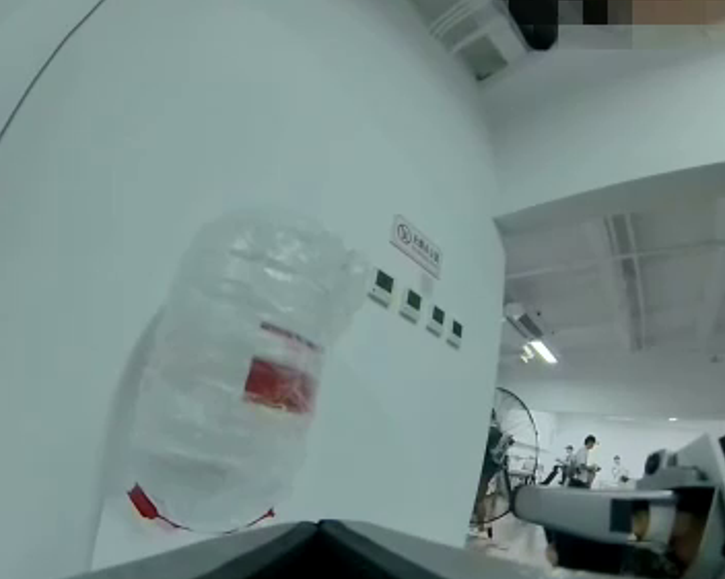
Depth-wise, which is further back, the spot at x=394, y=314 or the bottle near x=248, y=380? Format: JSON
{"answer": "spot at x=394, y=314"}
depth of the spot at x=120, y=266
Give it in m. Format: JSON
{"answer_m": 0.460}
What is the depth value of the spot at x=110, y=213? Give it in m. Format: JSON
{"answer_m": 0.465}
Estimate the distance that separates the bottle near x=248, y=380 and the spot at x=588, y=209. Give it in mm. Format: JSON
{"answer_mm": 1653}
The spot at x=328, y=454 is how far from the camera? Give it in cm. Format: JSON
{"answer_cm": 67.1}
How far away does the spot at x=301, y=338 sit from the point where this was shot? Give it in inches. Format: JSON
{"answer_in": 15.7}
